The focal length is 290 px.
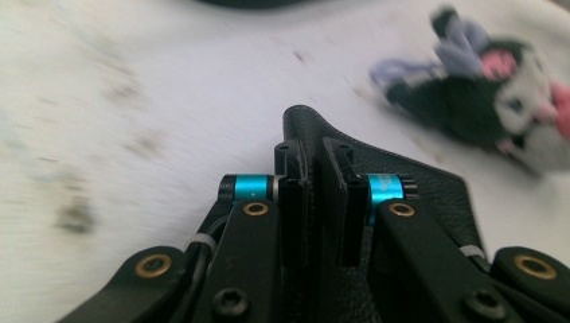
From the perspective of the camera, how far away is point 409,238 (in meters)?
0.064

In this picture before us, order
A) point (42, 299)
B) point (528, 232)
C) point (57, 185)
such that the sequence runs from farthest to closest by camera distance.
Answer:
point (528, 232) > point (57, 185) > point (42, 299)

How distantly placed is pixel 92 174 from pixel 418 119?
7.98 inches

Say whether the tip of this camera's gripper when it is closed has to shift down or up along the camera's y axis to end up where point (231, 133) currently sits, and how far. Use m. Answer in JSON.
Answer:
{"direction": "up", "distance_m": 0.023}

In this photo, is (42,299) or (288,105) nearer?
(42,299)

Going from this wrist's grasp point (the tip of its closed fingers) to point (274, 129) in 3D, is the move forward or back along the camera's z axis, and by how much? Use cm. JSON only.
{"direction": "forward", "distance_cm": 5.8}

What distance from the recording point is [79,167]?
132 millimetres

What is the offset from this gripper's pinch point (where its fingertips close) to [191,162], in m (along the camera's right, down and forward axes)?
(-0.057, -0.007, 0.034)

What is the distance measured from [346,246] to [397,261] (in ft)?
0.081

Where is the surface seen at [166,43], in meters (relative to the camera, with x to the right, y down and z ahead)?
(-0.079, -0.078, 0.192)

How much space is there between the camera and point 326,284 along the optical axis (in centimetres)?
9.2

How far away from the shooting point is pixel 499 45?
17.9 cm

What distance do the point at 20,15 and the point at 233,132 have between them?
0.493 ft

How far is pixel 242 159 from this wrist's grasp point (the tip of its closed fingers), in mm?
53

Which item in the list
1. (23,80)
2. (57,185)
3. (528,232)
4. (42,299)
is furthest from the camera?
(528,232)

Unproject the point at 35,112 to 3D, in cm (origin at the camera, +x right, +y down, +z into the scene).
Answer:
(-12.3, -2.4, 14.2)

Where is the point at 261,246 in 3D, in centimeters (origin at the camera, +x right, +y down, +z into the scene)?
(-0.5, 1.8, 6.1)

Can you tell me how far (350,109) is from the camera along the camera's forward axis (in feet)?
0.649

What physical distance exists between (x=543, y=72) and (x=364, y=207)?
0.172 m

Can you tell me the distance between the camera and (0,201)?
117 mm

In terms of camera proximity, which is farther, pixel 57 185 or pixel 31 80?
pixel 31 80

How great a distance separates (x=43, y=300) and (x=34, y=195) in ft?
0.145

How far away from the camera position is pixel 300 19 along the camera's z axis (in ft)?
0.819

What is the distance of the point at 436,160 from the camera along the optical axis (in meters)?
0.189

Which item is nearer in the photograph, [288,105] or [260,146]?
[260,146]

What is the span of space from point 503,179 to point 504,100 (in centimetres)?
5.6

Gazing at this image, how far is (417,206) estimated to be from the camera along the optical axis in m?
0.076
